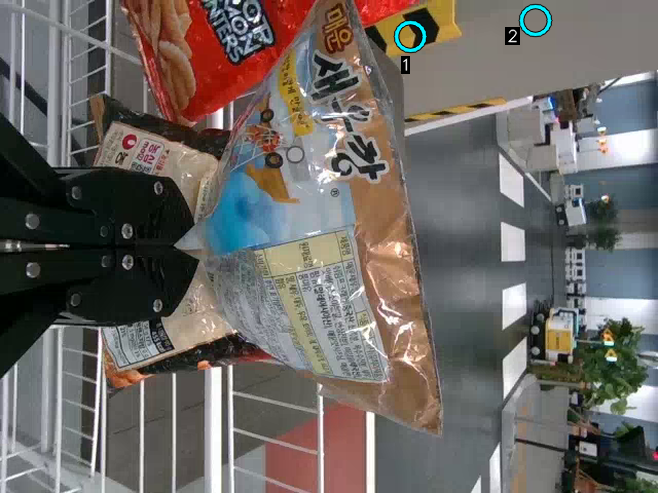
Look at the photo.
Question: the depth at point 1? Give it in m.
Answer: 1.35 metres

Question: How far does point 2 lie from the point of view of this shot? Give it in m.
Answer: 1.26 metres

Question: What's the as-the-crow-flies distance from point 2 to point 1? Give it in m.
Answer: 0.38 metres

